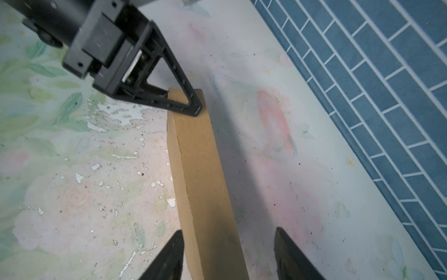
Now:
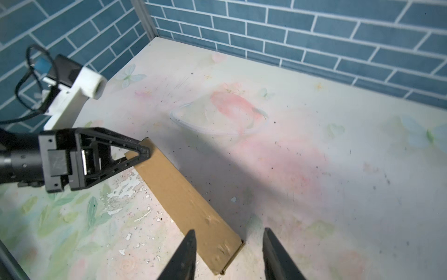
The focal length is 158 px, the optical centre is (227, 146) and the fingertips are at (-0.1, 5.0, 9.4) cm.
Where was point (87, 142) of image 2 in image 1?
[151, 45]
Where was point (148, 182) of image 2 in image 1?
[181, 142]
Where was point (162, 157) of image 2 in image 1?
[208, 126]
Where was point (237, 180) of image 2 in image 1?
[238, 191]
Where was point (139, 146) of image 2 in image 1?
[195, 96]
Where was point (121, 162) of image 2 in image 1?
[164, 98]
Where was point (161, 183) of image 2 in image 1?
[196, 155]
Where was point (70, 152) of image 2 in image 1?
[125, 40]
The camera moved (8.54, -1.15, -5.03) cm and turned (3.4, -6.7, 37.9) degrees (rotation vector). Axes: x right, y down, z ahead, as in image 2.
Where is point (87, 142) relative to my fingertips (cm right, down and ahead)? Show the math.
Same point in image 1: (151, 45)
Lens distortion: small
Corrected for the turn = (151, 45) rotated by (-3.4, 6.7, -37.9) degrees = (135, 119)
Parallax in x = 135 - 87 = 48 px
Pixels from centre = 135 - 227 = -92 px
Depth = (focal length * move right - pixels from centre * move ahead) / parallax = (158 * 8.54 - (-92) * (-5.03)) / 48 = (1349.32 - 462.76) / 48 = 886.56 / 48 = 18.5 cm
Right of the camera = (x - centre x) * depth / focal length = (87 - 227) * 18.5 / 158 = -16.4 cm
Down from the camera = (y - centre y) * depth / focal length = (142 - 146) * 18.5 / 158 = -0.5 cm
From the fingertips = (right, down, depth) - fingertips = (-16.4, -0.5, 18.5) - (-0.1, 5.0, 9.4) = (-16.3, -5.5, 9.1) cm
Between the fingers? no
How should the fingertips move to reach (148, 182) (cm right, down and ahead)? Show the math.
Same point in image 1: (181, 142)
Lens distortion: small
Corrected for the turn = (181, 142) rotated by (-3.4, 6.7, -37.9) degrees = (209, 173)
Parallax in x = 209 - 148 = 61 px
Pixels from centre = 209 - 227 = -18 px
Depth = (focal length * move right - pixels from centre * move ahead) / parallax = (158 * 8.54 - (-18) * (-5.03)) / 61 = (1349.32 - 90.54) / 61 = 1258.78 / 61 = 20.6 cm
Right of the camera ~ -10.3 cm
Down from the camera ~ 4.4 cm
From the fingertips = (right, down, depth) - fingertips = (-10.3, 4.4, 20.6) - (-0.1, 5.0, 9.4) = (-10.2, -0.6, 11.2) cm
Between the fingers? no
